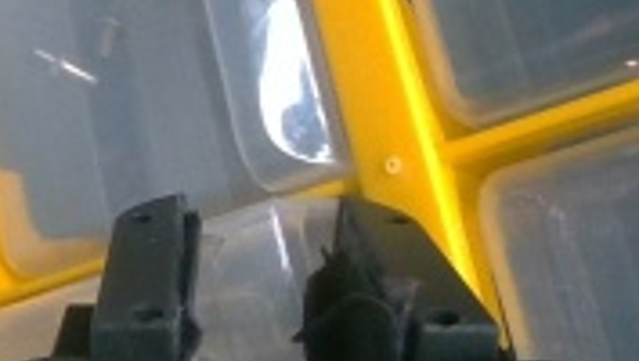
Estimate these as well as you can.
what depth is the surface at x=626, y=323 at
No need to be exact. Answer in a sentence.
That's 115mm.
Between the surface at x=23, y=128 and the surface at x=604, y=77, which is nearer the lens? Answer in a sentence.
The surface at x=604, y=77 is nearer the lens.
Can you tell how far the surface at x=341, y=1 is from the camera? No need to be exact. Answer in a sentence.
The surface at x=341, y=1 sits about 125mm away.
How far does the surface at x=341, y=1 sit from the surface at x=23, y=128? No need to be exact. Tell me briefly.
Looks like 75mm.
